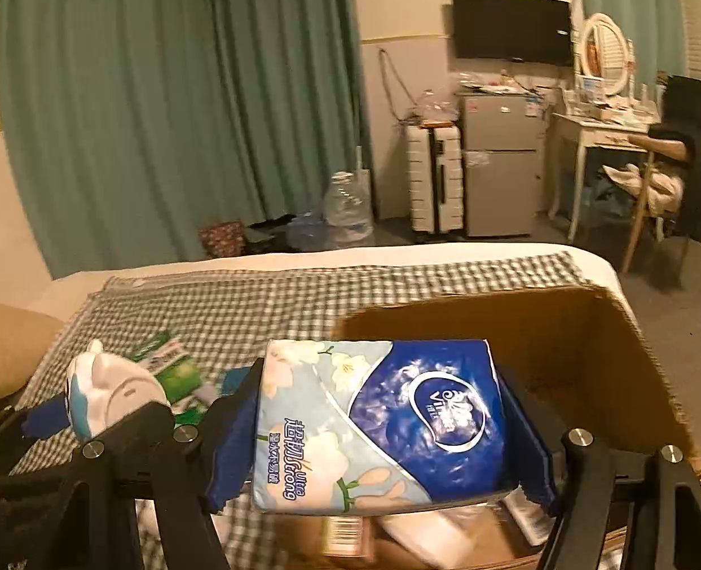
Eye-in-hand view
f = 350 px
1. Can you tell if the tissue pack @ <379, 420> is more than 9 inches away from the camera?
No
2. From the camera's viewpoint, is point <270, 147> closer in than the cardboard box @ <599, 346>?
No
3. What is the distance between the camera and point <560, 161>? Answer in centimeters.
I'd estimate 169.1 centimeters.
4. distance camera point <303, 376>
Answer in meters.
Roughly 0.096 meters.
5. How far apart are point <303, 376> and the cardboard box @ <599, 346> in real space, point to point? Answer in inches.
About 13.1 inches apart.
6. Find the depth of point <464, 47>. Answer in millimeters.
Maybe 1554 millimeters.
